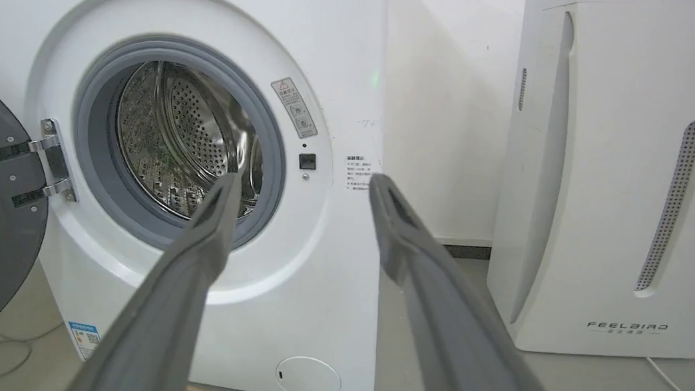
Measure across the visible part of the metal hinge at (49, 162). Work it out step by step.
Physical span ~ 11.0 cm
Edges: (40, 126), (58, 194)
Apparent span = sqrt((58 - 40)**2 + (194 - 126)**2) = 70 px
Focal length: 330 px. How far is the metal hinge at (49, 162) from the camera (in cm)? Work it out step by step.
Distance = focal length * physical span / apparent span = 330 * 11.0 / 70 = 51.9 cm
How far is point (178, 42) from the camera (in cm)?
42.1
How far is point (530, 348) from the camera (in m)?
0.658
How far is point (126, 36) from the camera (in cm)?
43.5
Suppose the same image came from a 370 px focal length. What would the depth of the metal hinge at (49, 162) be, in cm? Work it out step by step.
Distance = focal length * physical span / apparent span = 370 * 11.0 / 70 = 58.1 cm
